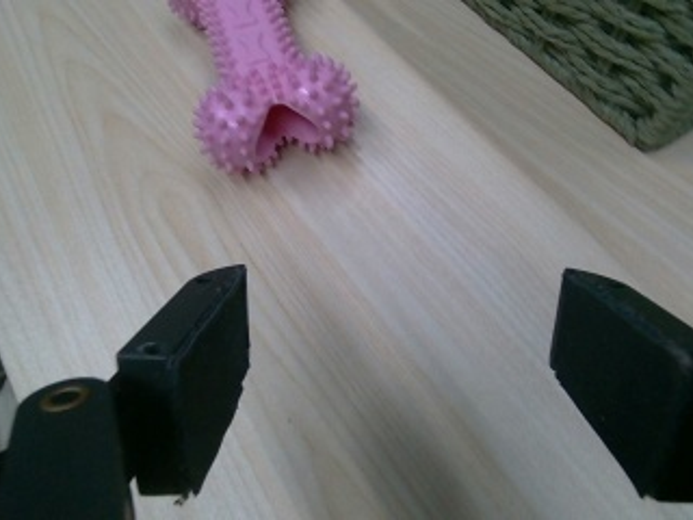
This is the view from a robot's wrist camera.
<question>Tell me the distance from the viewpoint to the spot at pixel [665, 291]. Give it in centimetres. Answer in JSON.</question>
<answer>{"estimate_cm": 14.8}</answer>
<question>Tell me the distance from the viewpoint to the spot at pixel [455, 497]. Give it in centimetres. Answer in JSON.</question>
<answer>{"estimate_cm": 12.7}</answer>
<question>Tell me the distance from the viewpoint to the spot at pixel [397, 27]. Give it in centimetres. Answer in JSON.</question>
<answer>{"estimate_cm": 20.9}</answer>
